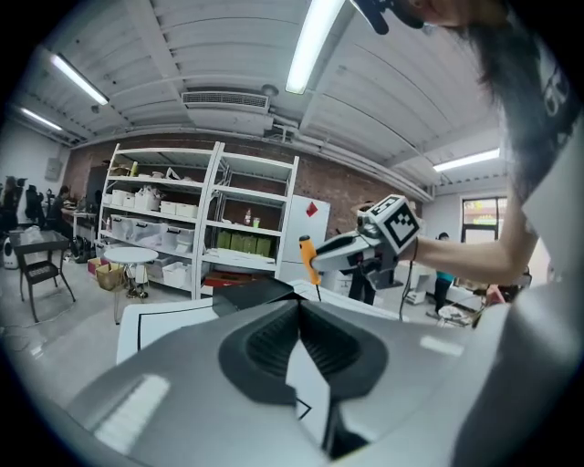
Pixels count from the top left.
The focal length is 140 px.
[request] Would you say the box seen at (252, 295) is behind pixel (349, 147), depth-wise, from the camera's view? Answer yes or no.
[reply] no
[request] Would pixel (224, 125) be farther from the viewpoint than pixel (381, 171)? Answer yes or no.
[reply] no
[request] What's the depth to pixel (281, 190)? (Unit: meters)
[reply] approximately 2.25 m
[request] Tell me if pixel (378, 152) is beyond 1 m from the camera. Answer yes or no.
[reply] yes
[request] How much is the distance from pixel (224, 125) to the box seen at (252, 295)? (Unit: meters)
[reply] approximately 2.58 m
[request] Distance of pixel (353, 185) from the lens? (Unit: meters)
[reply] approximately 2.59 m
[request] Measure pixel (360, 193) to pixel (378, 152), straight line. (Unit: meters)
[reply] approximately 0.95 m
